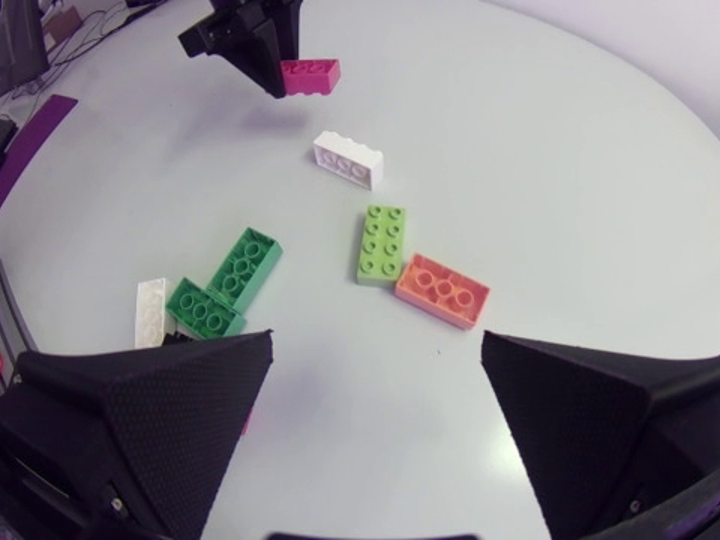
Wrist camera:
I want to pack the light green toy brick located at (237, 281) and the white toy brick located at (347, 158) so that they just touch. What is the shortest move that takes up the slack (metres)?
0.09

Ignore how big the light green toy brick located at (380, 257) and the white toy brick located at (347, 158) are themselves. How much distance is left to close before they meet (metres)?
0.03

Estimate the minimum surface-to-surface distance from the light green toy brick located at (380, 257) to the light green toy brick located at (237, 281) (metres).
0.06

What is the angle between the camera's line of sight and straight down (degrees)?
24

